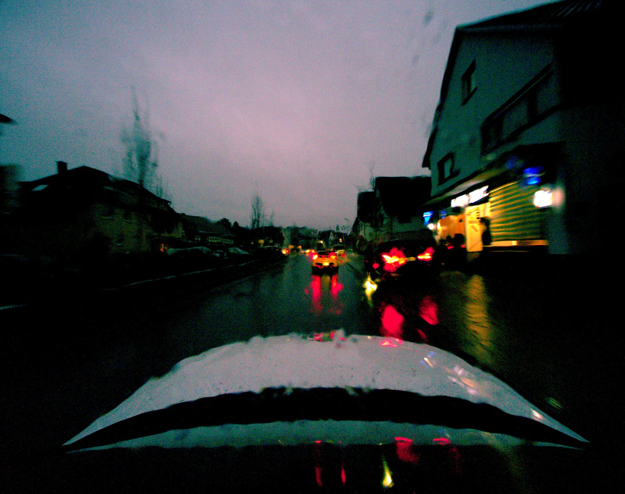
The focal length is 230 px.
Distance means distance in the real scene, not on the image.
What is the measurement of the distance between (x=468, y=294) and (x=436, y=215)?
26.5 ft

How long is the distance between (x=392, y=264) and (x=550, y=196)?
181 inches

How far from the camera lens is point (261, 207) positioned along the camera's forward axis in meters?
21.8

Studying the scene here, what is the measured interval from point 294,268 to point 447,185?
1127 centimetres

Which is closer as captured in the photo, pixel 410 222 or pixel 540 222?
pixel 540 222

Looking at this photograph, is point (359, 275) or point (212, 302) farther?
point (359, 275)

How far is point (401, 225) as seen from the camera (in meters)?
26.0

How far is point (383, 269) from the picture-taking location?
8464 mm

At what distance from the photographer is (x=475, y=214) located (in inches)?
415

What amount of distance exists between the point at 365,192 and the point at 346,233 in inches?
2158

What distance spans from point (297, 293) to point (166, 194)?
12808 mm

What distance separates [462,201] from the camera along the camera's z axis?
1046cm

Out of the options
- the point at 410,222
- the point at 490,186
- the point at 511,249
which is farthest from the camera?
the point at 410,222

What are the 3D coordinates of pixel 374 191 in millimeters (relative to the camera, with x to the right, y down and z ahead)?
(3304, -3059, 13496)

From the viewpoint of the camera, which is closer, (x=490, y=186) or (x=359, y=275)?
(x=490, y=186)

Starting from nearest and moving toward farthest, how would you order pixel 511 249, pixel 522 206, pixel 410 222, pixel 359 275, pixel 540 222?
pixel 540 222 → pixel 522 206 → pixel 511 249 → pixel 359 275 → pixel 410 222

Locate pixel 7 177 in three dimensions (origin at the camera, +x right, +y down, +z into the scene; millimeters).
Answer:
(-7073, -1530, 5341)

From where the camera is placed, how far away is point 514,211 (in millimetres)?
7681

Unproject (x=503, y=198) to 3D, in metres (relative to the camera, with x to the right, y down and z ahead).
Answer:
(6.66, -1.64, 8.34)

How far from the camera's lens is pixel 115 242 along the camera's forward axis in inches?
965

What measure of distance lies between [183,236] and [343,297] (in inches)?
1685

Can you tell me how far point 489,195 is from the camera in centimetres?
901

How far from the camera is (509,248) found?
26.0 ft
